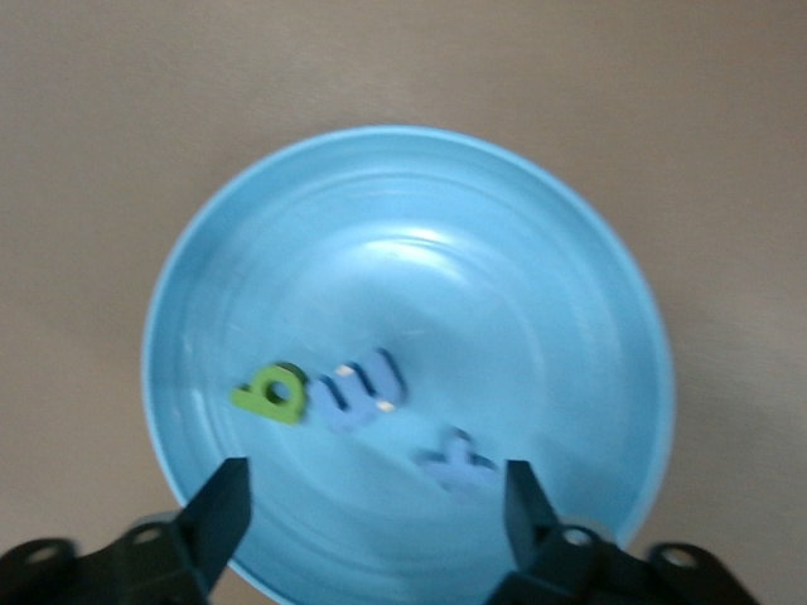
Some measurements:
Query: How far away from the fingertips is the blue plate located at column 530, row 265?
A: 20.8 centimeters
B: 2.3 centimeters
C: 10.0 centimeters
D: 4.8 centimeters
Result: C: 10.0 centimeters
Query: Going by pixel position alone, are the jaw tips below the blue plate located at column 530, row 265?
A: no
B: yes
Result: B: yes
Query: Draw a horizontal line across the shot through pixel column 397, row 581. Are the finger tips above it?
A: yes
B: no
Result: A: yes
